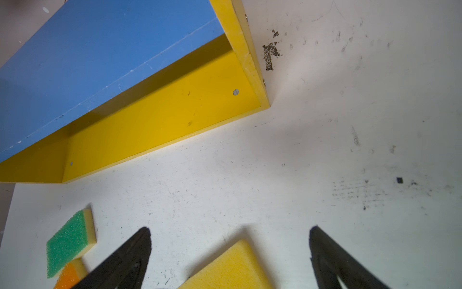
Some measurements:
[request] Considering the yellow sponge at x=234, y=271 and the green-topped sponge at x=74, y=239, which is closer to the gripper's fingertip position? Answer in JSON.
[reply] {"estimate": "yellow sponge"}
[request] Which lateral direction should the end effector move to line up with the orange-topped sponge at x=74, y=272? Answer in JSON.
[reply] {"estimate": "left"}
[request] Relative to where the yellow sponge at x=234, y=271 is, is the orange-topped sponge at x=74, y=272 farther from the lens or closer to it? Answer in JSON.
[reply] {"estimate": "farther"}
